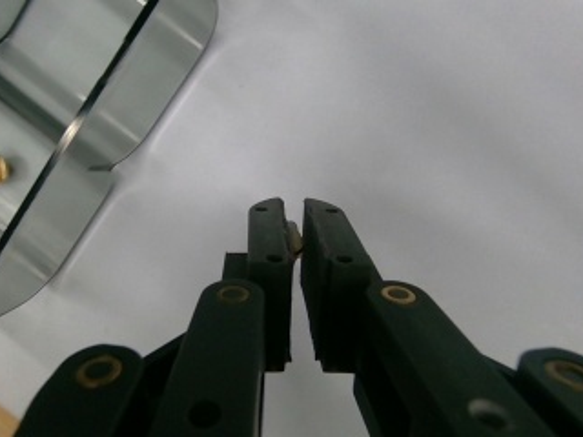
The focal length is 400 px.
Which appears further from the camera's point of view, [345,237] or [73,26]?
[73,26]

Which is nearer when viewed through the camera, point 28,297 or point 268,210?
point 268,210

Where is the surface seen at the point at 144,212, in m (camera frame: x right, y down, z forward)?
(-0.052, -0.002, 0.136)

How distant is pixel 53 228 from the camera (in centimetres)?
13.8

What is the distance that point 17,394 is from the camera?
0.148m

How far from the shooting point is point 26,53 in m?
0.128

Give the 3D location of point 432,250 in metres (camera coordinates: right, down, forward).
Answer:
(0.047, 0.011, 0.136)

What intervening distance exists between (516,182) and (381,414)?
0.316 ft

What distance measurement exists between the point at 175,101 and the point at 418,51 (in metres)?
0.079

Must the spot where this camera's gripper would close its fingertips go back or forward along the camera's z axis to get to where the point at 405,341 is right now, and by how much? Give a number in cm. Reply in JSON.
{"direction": "back", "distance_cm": 5.2}

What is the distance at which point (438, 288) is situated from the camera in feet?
0.454

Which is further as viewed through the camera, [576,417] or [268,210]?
[268,210]

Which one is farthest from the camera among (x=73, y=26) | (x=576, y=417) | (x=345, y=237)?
(x=73, y=26)

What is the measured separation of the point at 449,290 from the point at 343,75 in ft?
0.262

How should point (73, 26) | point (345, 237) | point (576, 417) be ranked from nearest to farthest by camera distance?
point (576, 417)
point (345, 237)
point (73, 26)

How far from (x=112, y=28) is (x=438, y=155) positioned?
11.5cm

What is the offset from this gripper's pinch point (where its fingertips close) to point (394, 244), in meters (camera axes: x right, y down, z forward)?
(0.035, 0.000, 0.024)

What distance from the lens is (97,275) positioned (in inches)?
5.52

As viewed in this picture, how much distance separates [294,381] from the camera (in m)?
0.144

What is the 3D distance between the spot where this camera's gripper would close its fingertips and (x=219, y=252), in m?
0.036

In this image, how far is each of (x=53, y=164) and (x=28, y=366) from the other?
102 mm

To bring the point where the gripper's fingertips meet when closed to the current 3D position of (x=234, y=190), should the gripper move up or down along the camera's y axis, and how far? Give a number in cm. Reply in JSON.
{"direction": "up", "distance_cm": 1.8}

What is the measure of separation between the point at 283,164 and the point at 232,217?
0.083 feet

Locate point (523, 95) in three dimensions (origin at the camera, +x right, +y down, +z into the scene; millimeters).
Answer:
(72, -38, 128)

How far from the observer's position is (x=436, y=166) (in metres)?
0.132

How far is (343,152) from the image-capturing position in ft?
0.433

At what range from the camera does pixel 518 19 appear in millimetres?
125
